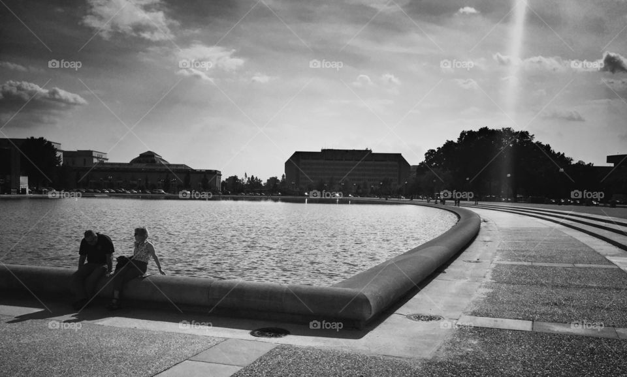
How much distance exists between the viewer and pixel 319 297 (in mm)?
8227

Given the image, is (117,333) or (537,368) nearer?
(537,368)

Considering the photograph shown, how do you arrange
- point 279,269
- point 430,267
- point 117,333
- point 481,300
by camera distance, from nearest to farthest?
point 117,333 < point 481,300 < point 430,267 < point 279,269

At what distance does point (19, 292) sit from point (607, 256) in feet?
55.9

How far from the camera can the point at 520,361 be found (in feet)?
21.0

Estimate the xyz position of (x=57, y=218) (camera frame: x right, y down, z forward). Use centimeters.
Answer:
(-1937, 230, 3712)

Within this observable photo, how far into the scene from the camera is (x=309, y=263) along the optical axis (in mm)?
17641

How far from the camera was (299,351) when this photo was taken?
6.79 m

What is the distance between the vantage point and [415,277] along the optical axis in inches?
443

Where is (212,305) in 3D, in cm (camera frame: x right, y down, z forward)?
(-180, 209, 876)

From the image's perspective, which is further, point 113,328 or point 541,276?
point 541,276

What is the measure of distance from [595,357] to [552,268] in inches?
322

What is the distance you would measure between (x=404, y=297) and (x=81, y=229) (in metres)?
24.0

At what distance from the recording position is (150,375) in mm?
5867

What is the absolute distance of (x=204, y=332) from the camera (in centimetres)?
773

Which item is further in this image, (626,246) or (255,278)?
(626,246)

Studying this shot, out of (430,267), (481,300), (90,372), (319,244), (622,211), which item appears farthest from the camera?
(622,211)

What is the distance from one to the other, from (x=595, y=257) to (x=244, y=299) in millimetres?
12849

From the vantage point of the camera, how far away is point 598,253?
17109 millimetres

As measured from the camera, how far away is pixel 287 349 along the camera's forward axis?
6832mm

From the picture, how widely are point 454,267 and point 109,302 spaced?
9.94 metres

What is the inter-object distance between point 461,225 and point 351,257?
8787mm

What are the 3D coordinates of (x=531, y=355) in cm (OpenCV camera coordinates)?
(294, 225, 661)
